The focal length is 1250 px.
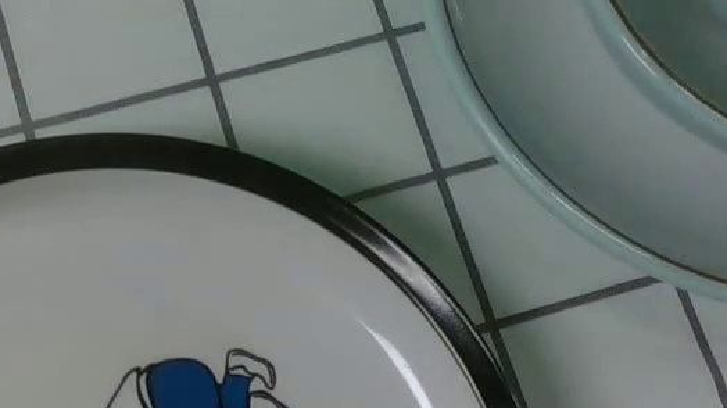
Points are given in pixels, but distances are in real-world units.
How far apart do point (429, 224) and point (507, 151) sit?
0.092ft

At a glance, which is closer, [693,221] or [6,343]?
[6,343]

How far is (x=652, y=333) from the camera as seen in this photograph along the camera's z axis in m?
0.31

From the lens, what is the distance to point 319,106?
31.4 cm

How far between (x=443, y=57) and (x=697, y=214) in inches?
2.78

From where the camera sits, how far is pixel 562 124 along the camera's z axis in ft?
1.00

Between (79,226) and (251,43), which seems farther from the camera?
(251,43)

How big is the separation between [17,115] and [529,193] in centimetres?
12.8

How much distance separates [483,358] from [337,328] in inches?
1.35

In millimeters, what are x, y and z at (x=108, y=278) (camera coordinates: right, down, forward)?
(-59, 17, 286)

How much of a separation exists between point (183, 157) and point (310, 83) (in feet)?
0.15

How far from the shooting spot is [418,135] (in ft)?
1.03

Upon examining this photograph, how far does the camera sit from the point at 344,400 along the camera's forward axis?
0.935 feet

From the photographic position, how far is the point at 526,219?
31.2 cm

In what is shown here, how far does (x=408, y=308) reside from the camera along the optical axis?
28.2 cm

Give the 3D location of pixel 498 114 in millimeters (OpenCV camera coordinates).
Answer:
(32, -21, 299)

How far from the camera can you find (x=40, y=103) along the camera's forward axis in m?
0.30

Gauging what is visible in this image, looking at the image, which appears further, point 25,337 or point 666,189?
point 666,189

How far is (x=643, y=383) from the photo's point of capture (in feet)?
1.00

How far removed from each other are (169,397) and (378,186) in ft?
0.24

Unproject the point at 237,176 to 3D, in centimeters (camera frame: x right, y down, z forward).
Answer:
(-2.8, -0.6, 28.2)
